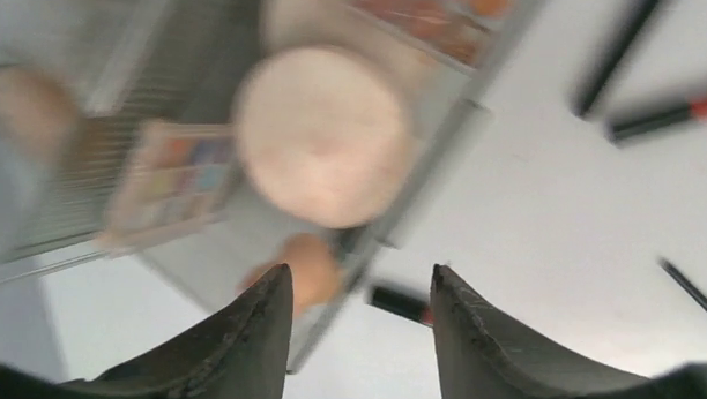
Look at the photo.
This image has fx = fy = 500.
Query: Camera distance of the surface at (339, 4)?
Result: 9.3 inches.
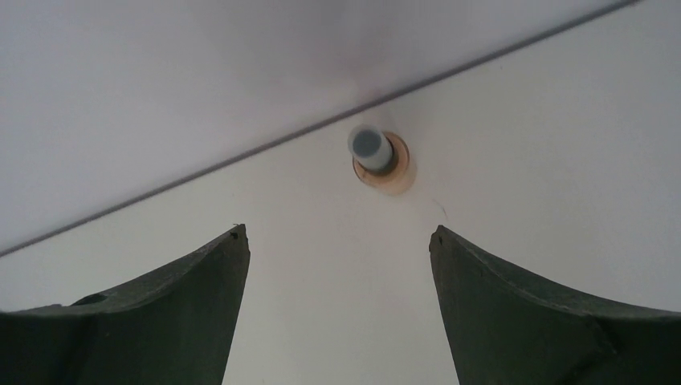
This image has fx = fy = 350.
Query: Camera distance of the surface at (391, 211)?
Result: 10.3 inches.
